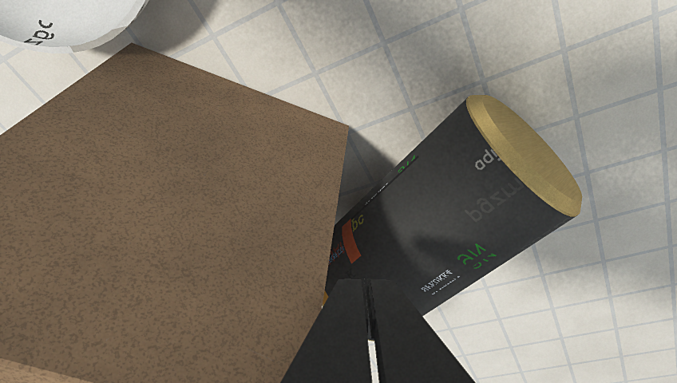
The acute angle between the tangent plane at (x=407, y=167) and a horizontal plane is 88 degrees.
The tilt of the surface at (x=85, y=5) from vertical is 56 degrees.
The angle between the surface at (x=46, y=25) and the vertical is 34 degrees.
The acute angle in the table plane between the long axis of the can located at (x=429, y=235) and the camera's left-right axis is 53 degrees.
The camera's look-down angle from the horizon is 52 degrees.
